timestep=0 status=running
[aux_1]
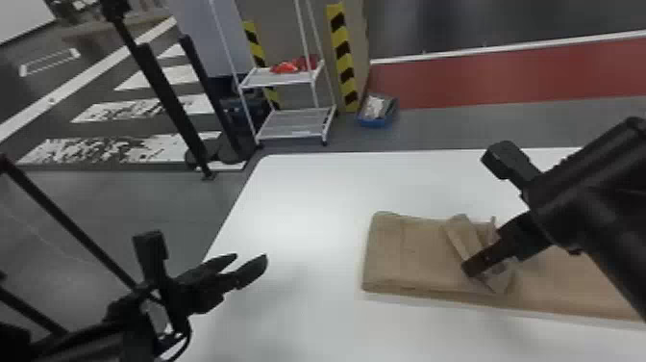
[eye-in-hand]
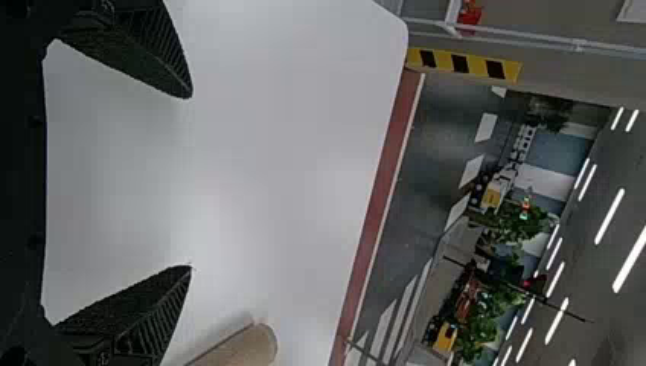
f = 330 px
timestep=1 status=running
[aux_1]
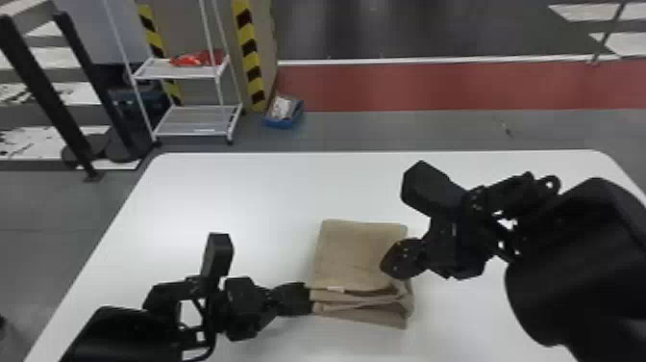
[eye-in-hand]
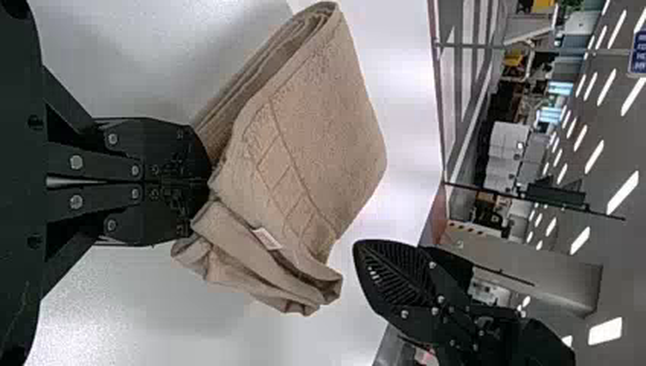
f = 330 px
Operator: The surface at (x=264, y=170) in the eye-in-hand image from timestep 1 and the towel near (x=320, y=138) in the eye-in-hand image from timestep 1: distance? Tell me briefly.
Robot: Around 0.06 metres.
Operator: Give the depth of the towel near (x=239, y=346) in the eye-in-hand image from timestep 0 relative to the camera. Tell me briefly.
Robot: Its depth is about 0.36 metres.
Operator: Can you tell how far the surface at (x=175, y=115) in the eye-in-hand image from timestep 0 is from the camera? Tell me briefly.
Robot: It's about 0.23 metres away.
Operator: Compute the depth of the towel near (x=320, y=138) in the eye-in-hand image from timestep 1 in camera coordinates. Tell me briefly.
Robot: Its depth is about 0.25 metres.
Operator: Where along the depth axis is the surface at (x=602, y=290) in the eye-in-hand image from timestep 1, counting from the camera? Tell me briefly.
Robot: Around 4.97 metres.
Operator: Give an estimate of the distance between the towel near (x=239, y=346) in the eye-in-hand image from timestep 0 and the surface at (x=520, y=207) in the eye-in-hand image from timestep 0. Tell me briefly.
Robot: 9.74 metres
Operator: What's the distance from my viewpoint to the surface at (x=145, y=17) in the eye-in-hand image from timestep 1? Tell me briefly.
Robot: I'd say 0.16 metres.
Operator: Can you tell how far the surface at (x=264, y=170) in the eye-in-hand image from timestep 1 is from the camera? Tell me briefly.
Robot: 0.21 metres, roughly.
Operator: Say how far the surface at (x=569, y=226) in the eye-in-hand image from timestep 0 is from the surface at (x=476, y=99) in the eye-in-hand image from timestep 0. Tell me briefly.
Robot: 7.57 metres or so.
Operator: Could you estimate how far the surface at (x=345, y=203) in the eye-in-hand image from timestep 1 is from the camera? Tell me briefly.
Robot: Approximately 0.31 metres.
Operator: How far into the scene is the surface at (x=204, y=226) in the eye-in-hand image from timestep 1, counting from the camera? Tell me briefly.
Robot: Looks like 0.16 metres.
